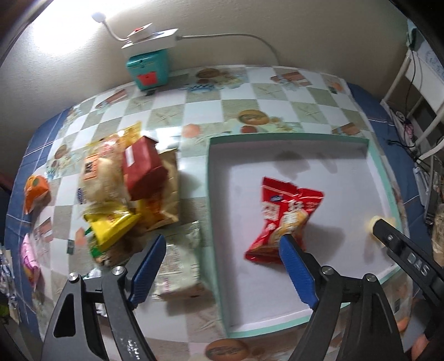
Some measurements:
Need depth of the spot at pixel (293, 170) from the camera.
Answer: about 22.2 centimeters
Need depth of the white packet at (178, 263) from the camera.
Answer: about 16.4 centimeters
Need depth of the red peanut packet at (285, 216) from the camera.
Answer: about 16.1 centimeters
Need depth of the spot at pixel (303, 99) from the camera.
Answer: about 28.7 centimeters
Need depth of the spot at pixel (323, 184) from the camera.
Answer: about 21.3 centimeters
